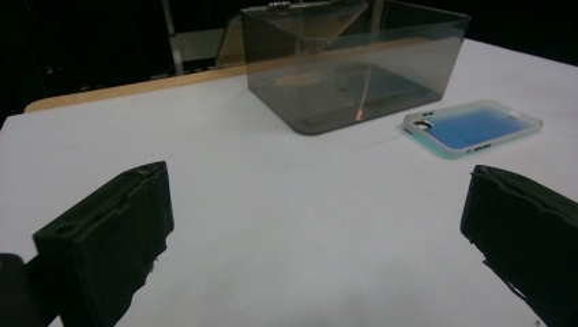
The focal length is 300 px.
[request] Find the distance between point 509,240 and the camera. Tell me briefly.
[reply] Looking through the camera, point 509,240 is about 73 mm away.
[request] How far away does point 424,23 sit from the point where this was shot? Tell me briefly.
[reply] Relative to the camera, point 424,23 sits at a depth of 392 mm.
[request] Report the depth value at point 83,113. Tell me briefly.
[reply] Seen from the camera, point 83,113 lies at a depth of 350 mm.
